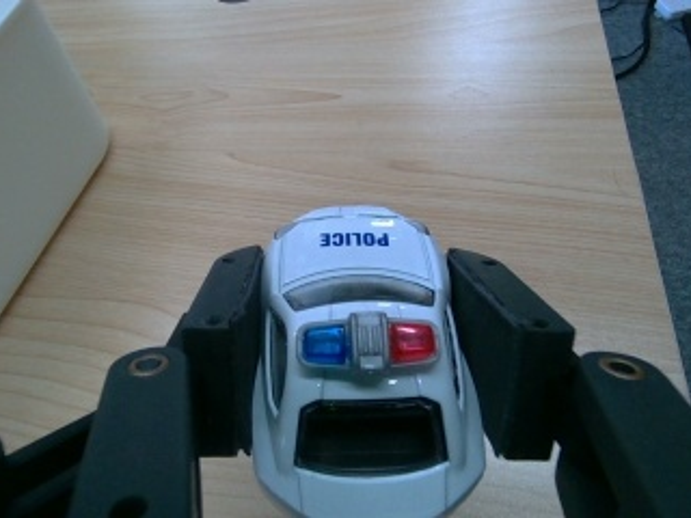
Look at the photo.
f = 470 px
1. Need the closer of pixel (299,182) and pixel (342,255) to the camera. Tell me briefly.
I'd say pixel (342,255).
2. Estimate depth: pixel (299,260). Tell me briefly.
That's 0.090 metres.
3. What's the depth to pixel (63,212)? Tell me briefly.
Roughly 0.239 metres from the viewpoint.
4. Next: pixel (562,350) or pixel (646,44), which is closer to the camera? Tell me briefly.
Pixel (562,350).
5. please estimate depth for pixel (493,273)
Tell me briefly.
About 0.091 metres from the camera.
